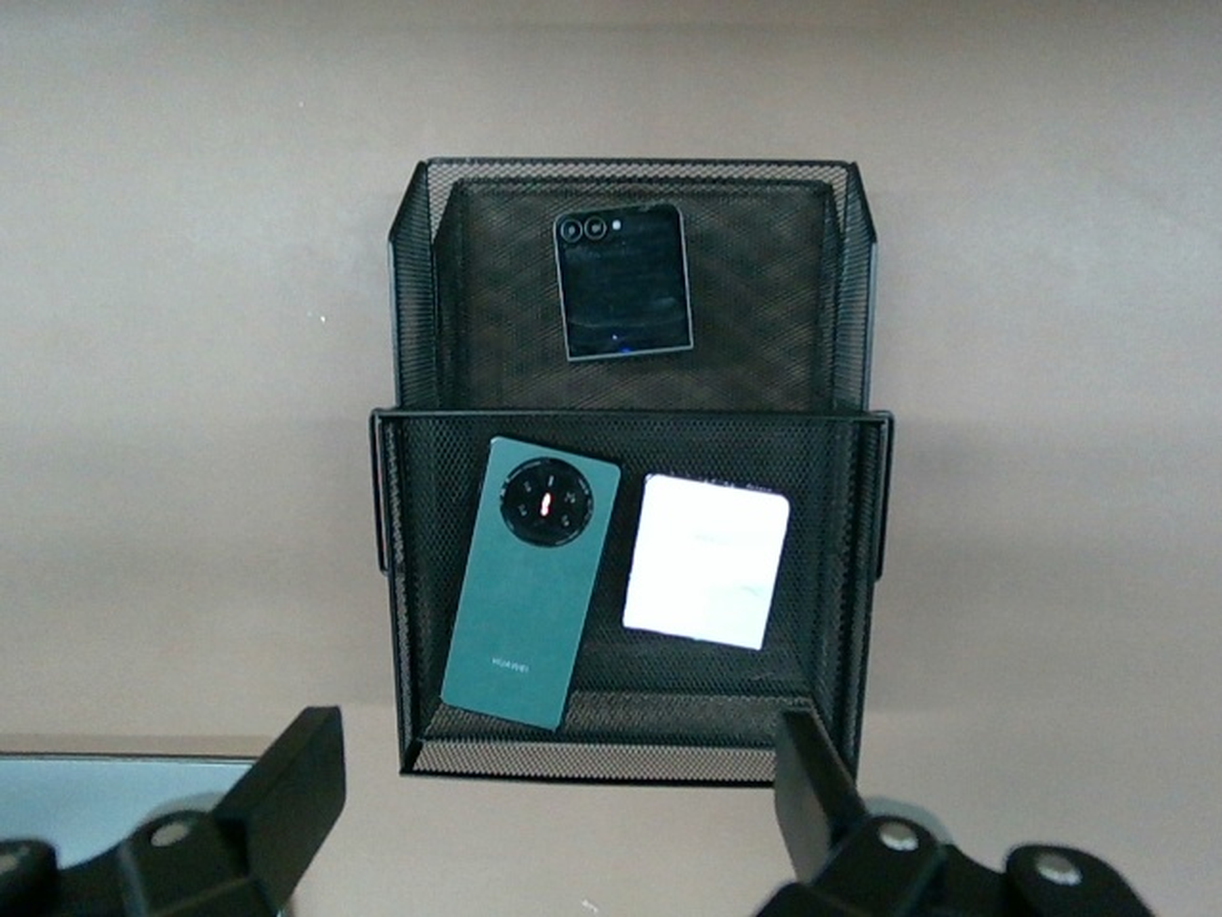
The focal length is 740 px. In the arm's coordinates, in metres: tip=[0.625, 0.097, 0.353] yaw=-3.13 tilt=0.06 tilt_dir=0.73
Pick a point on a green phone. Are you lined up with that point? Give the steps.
Green phone: at (533, 583)
Where the gripper would land: (610, 510)
Error right in the picture: about -0.041 m
Error up in the picture: about -0.040 m
Picture right, in the arm's axes = (cos(yaw), sin(yaw)) = (cos(-3.13), sin(-3.13)) = (-1.000, -0.012)
Picture up, in the arm's axes = (-sin(yaw), cos(yaw)) = (0.012, -1.000)
Move = error right * picture right + error up * picture up = -0.041 * (-1.000, -0.012) + (-0.040) * (0.012, -1.000) = (0.041, 0.040) m
New position = tip + move = (0.625, 0.097) + (0.041, 0.040) = (0.666, 0.137) m
Distance to move = sqrt(0.041^2 + 0.040^2) = 0.057 m
Lined up (within 0.02 m)? 0.057 >= 0.02, so no
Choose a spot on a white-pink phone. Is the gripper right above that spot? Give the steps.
White-pink phone: at (709, 560)
Where the gripper would land: (610, 510)
Error right in the picture: about 0.050 m
Error up in the picture: about -0.026 m
Picture right, in the arm's axes = (cos(yaw), sin(yaw)) = (cos(-3.13), sin(-3.13)) = (-1.000, -0.012)
Picture up, in the arm's axes = (-sin(yaw), cos(yaw)) = (0.012, -1.000)
Move = error right * picture right + error up * picture up = 0.050 * (-1.000, -0.012) + (-0.026) * (0.012, -1.000) = (-0.050, 0.025) m
New position = tip + move = (0.625, 0.097) + (-0.050, 0.025) = (0.575, 0.122) m
Distance to move = sqrt((-0.050)^2 + 0.025^2) = 0.056 m
Lined up (within 0.02 m)? 0.056 >= 0.02, so no
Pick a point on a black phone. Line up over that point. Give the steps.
Black phone: at (623, 283)
Where the gripper would land: (610, 510)
Error right in the picture: about 0.006 m
Error up in the picture: about 0.118 m
Picture right, in the arm's axes = (cos(yaw), sin(yaw)) = (cos(-3.13), sin(-3.13)) = (-1.000, -0.012)
Picture up, in the arm's axes = (-sin(yaw), cos(yaw)) = (0.012, -1.000)
Move = error right * picture right + error up * picture up = 0.006 * (-1.000, -0.012) + 0.118 * (0.012, -1.000) = (-0.005, -0.118) m
New position = tip + move = (0.625, 0.097) + (-0.005, -0.118) = (0.620, -0.021) m
Distance to move = sqrt((-0.005)^2 + (-0.118)^2) = 0.118 m
Lined up before moving (within 0.02 m)? 0.118 >= 0.02, so no
